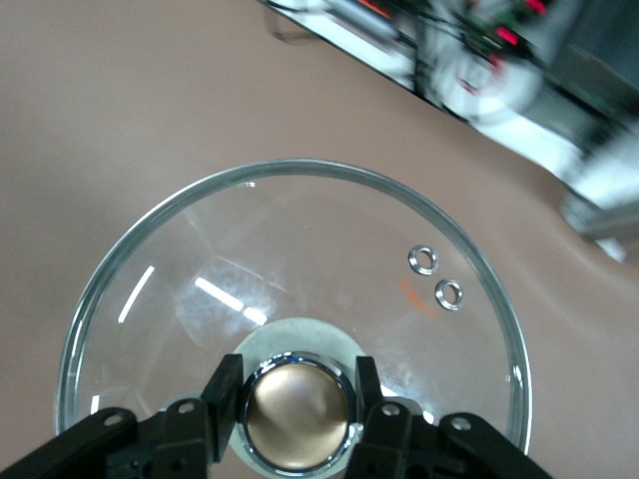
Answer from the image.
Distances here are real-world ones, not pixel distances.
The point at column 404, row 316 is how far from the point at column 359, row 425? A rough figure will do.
approx. 11 centimeters

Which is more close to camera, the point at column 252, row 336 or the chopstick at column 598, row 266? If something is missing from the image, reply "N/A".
N/A

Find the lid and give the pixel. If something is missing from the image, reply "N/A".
column 291, row 330

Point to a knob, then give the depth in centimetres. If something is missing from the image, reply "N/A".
column 297, row 409, 14 centimeters

